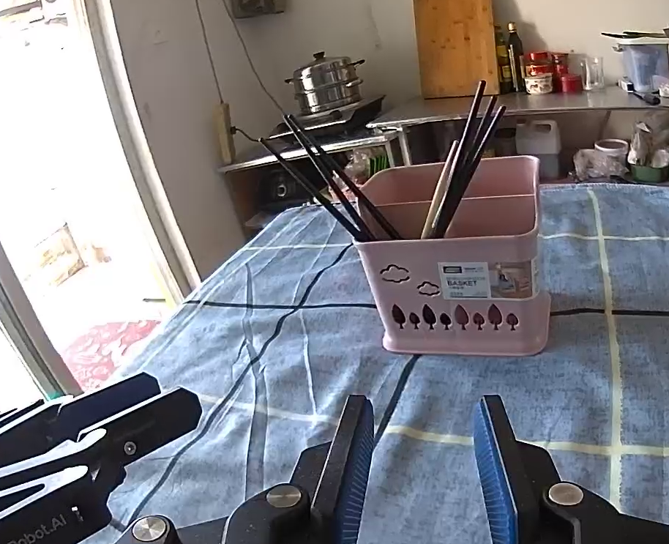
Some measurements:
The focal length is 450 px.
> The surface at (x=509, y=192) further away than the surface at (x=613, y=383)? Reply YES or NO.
YES
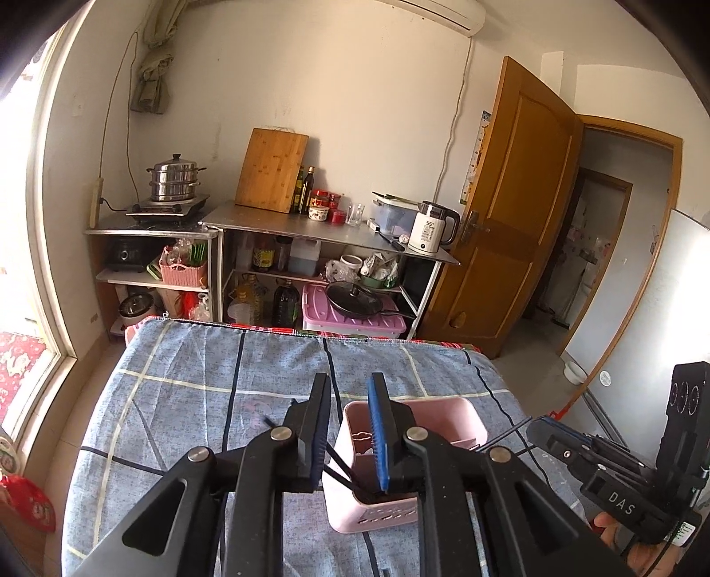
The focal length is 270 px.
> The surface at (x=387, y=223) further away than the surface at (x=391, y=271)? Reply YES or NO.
NO
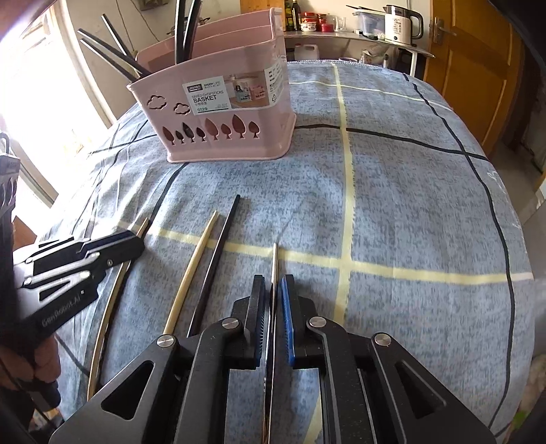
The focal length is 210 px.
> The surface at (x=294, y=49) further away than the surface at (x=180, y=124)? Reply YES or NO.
YES
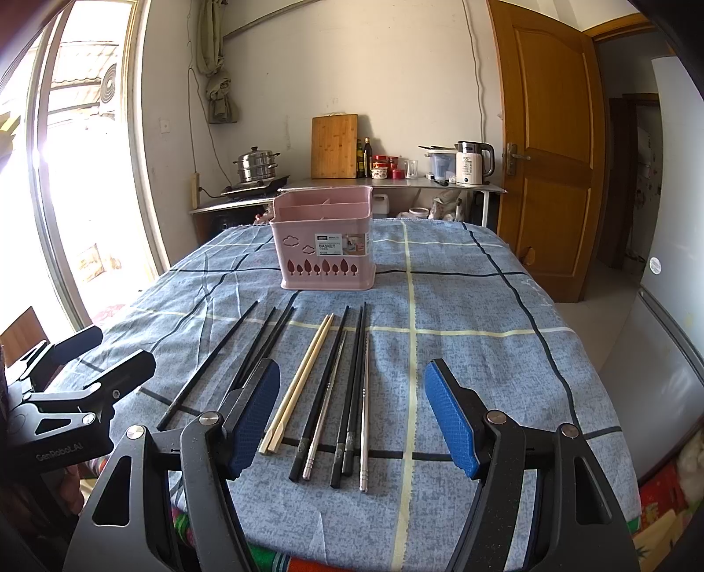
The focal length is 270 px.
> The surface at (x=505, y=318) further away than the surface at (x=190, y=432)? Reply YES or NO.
YES
